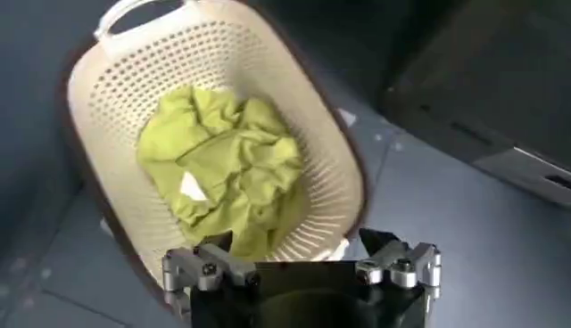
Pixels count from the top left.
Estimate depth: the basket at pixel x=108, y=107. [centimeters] 45.1 centimeters
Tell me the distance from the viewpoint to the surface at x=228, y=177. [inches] 20.4 inches
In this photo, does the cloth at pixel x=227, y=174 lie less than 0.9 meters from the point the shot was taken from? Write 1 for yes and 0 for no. 1
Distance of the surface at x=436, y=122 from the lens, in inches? 21.8 inches
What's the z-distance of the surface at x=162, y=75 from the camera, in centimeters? 50.4 centimeters
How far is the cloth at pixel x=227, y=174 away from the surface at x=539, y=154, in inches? 20.8 inches
